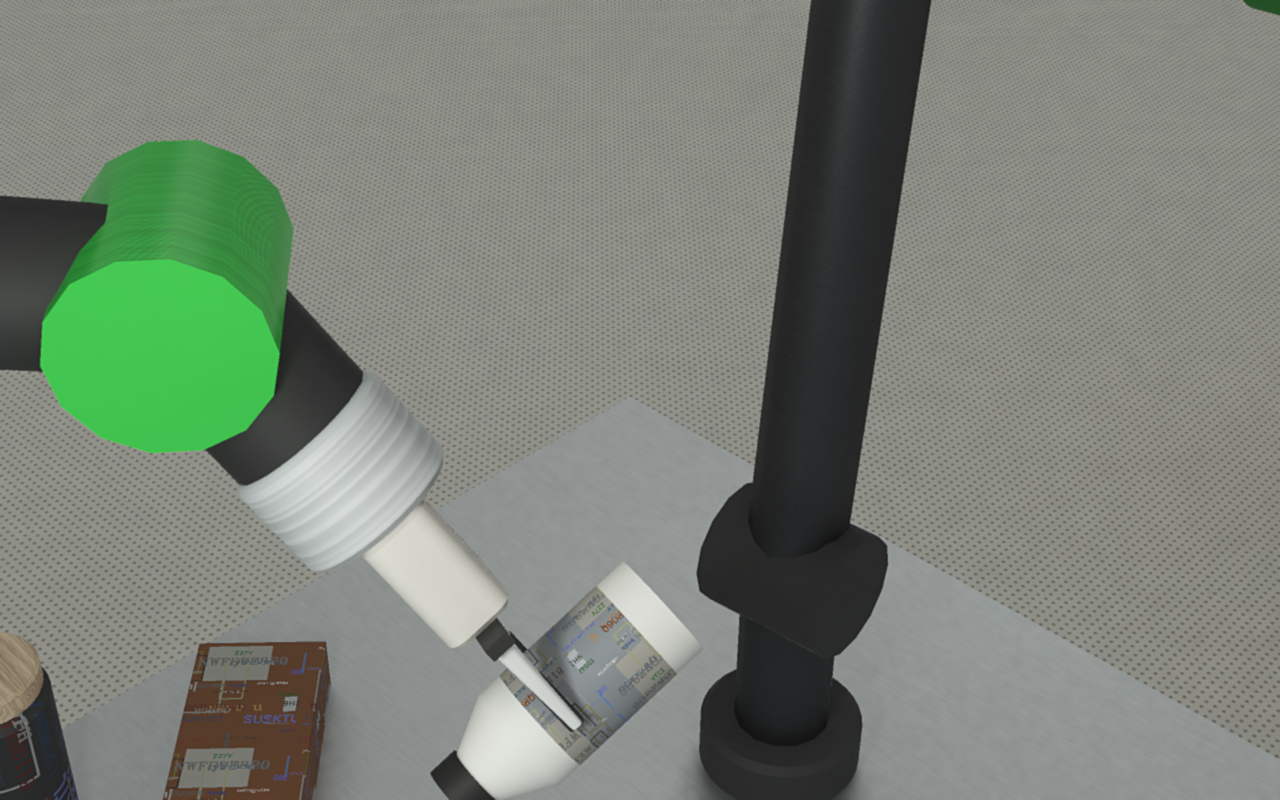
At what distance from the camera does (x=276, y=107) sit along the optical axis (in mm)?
3783

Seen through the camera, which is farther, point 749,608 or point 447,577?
point 749,608

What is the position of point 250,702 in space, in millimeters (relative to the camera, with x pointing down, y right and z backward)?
(176, -227, -1067)

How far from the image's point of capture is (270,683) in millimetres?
1080

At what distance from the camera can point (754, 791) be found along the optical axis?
104.3 cm

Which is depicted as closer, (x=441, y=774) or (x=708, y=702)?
(x=441, y=774)

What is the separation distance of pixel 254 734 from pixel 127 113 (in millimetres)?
2935

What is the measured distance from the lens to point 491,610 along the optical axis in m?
0.71

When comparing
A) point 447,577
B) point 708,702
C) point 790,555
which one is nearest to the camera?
point 447,577

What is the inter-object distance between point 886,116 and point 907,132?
0.068 feet

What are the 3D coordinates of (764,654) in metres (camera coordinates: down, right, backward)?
(0.140, 0.069, -1.011)

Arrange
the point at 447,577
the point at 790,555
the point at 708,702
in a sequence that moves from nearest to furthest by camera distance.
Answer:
the point at 447,577, the point at 790,555, the point at 708,702

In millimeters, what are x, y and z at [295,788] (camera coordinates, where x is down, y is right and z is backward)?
(215, -190, -1013)

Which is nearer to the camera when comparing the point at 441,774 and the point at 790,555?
the point at 441,774

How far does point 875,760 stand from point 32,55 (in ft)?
11.09

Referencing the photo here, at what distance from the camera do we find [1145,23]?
418.5 centimetres

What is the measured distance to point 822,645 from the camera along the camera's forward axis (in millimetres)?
977

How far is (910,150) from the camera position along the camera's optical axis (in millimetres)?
3656

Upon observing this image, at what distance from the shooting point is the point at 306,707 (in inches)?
41.91

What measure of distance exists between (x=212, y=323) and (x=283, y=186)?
293.6 cm

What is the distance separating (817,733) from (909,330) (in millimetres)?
2114

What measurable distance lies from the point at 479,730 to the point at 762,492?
0.895 feet

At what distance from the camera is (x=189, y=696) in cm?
107.1
